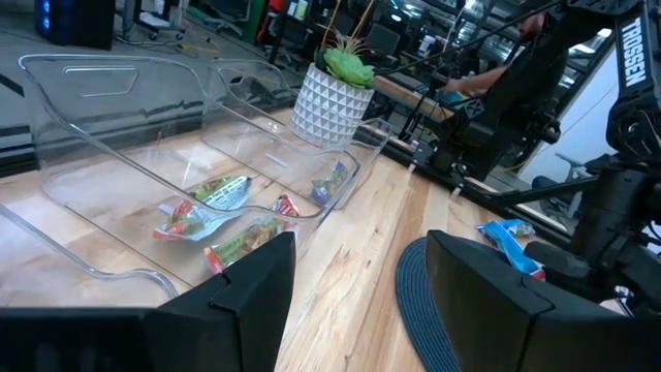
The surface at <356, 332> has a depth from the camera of 29.4 centimetres.
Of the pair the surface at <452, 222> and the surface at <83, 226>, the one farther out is the surface at <452, 222>.
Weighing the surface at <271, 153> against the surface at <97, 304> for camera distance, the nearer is the surface at <97, 304>.
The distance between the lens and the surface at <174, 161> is 40.3 centimetres.
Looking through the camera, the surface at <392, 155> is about 75.9 centimetres away.
